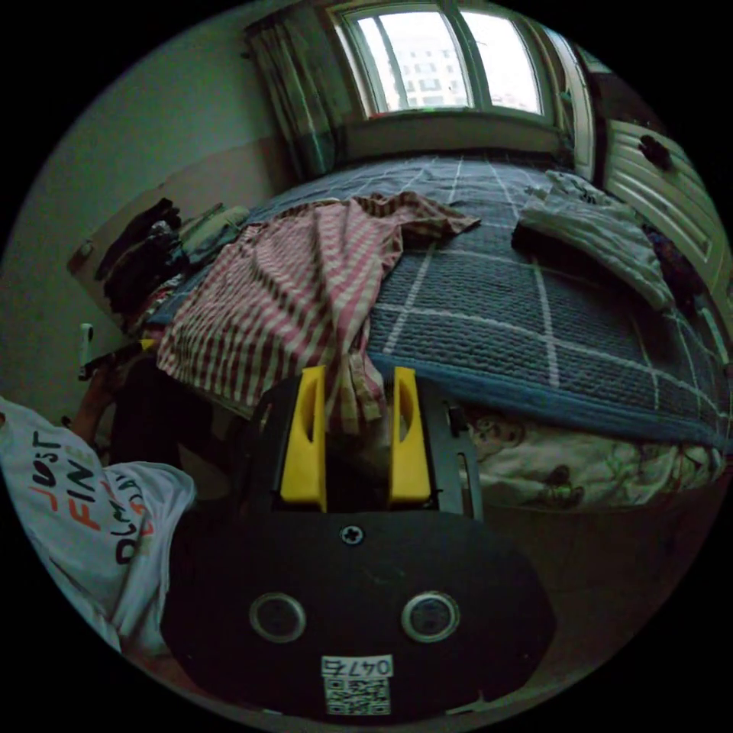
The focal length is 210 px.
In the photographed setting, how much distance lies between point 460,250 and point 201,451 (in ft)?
3.774

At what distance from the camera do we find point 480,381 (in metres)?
0.244

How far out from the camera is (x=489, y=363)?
256 mm

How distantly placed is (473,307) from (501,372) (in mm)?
130

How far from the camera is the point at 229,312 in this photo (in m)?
0.433

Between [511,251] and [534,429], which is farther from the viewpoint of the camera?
[511,251]

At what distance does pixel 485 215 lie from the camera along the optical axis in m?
0.502

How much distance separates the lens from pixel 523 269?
347 millimetres

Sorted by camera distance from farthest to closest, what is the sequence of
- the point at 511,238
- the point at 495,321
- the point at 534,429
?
the point at 511,238 > the point at 495,321 > the point at 534,429

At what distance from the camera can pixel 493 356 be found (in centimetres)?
26.0

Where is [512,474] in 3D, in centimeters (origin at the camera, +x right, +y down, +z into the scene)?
(16.6, 11.6, 19.4)

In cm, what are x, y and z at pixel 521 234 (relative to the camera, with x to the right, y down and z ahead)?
(36.8, -32.6, 36.9)

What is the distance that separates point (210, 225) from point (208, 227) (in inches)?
1.05

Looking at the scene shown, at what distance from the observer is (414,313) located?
338 mm

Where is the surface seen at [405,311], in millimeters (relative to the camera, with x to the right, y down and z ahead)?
(65, -100, 346)

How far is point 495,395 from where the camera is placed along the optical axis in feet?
0.758

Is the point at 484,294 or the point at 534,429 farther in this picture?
the point at 484,294

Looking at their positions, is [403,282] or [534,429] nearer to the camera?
[534,429]

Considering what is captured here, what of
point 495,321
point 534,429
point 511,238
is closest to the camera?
point 534,429

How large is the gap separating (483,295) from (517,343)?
11.2 cm

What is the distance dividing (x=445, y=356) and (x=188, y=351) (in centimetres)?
55.9

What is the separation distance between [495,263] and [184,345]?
76.6 centimetres

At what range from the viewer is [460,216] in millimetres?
495
